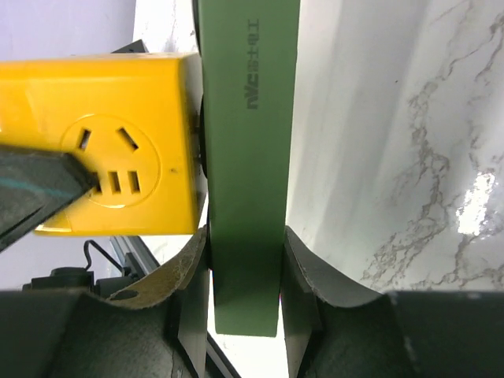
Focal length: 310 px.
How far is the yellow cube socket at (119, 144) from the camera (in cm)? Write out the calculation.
Physical span: about 5.0 cm
Opposite edges: (25, 147), (192, 143)
Apparent span = sqrt((192 - 25)^2 + (147 - 143)^2) = 167 px
Distance from the camera = focal length * physical span / apparent span = 310 * 5.0 / 167 = 9.3 cm
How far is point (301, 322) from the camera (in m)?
0.08
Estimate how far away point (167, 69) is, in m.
0.08
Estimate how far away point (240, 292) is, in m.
0.13
